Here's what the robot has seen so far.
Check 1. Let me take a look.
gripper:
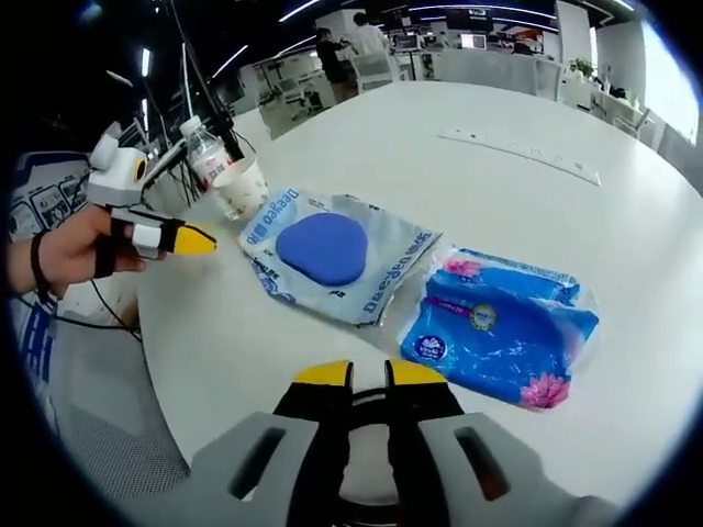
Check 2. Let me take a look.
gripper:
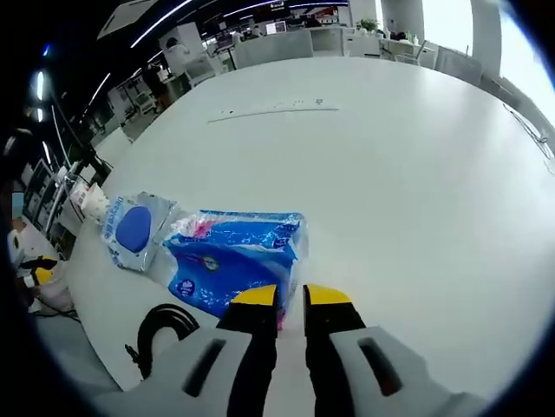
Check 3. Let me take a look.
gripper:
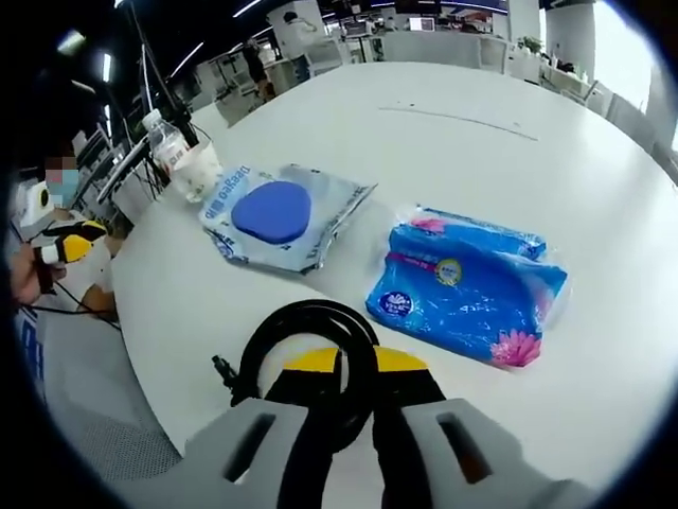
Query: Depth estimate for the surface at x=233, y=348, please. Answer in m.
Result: 0.153 m
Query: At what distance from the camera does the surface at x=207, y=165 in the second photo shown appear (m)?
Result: 0.315 m
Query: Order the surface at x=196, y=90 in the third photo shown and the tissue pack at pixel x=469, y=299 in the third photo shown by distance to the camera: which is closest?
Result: the tissue pack at pixel x=469, y=299 in the third photo shown
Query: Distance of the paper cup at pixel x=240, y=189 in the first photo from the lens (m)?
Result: 0.240 m
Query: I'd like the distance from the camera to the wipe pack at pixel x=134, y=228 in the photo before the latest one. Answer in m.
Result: 0.224 m
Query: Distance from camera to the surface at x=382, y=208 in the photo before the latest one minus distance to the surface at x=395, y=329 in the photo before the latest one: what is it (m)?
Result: 0.078 m
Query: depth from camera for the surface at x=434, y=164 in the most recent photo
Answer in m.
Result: 0.228 m
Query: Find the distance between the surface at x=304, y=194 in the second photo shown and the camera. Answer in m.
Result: 0.232 m
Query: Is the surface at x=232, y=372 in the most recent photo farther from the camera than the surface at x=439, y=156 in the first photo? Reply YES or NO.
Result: NO
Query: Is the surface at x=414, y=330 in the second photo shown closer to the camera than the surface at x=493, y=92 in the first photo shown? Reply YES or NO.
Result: YES
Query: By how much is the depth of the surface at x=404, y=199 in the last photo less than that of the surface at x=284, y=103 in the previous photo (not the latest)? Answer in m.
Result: 0.195 m
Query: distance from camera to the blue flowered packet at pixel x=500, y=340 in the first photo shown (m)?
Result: 0.127 m
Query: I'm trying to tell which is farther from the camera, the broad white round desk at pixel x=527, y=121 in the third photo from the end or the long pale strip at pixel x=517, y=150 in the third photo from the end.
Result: the broad white round desk
